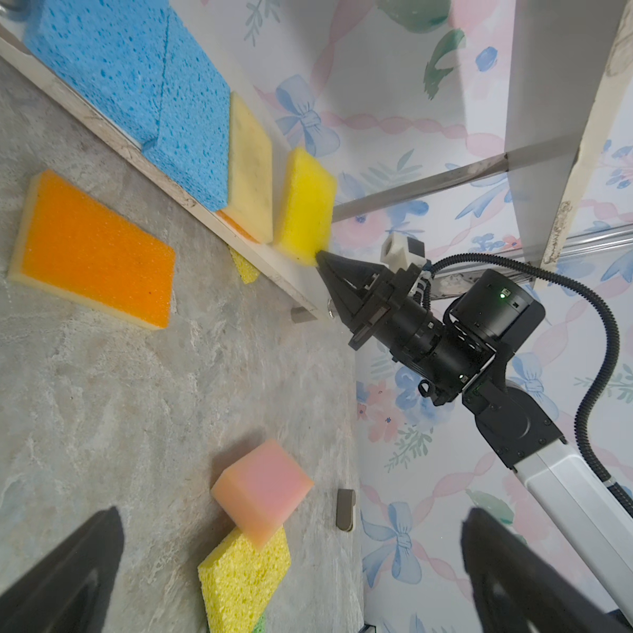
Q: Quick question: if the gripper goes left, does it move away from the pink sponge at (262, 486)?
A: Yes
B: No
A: B
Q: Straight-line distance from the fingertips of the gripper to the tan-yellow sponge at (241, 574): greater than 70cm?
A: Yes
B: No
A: B
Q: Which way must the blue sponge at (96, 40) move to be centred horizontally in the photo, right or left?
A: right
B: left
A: A
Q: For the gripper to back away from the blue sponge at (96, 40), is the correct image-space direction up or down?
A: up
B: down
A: B
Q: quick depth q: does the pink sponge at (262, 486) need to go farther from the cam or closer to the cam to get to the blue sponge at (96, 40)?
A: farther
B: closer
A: B
